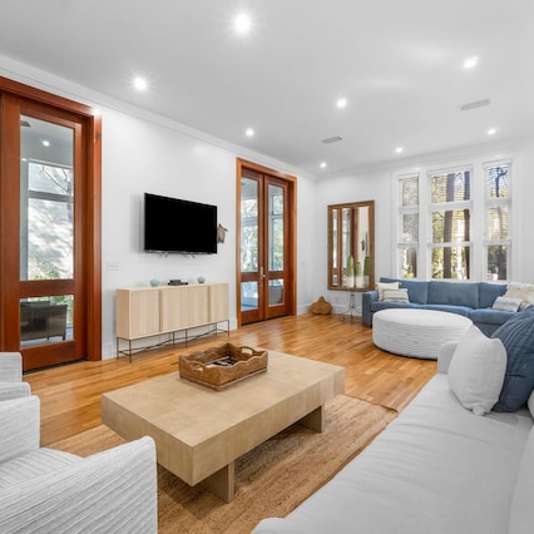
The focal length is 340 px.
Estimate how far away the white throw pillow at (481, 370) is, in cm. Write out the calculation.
Endpoints: (497, 338), (475, 414)
True size ≈ 35.2 cm
Size in the image = √((497 - 475)² + (414 - 338)²) = 79 px
Depth = focal length × true size / size in the image = 340 × 35.2 / 79 = 151.5 cm
